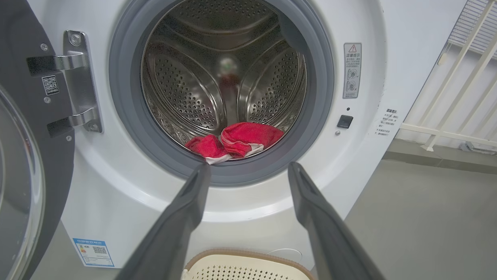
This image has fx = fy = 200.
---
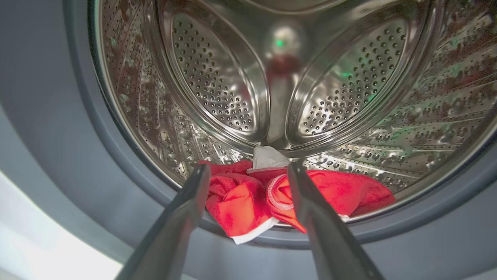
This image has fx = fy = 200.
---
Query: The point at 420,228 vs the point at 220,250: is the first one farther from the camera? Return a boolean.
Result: false
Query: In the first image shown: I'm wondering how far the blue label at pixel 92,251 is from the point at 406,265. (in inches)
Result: 35.8 inches
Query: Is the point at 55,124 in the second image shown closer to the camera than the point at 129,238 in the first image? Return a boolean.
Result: true
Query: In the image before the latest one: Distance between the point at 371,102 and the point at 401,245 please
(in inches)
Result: 27.5 inches
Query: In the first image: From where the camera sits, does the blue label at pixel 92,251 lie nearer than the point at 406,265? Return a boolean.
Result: true
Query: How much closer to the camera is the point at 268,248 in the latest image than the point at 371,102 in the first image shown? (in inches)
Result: 3.7 inches
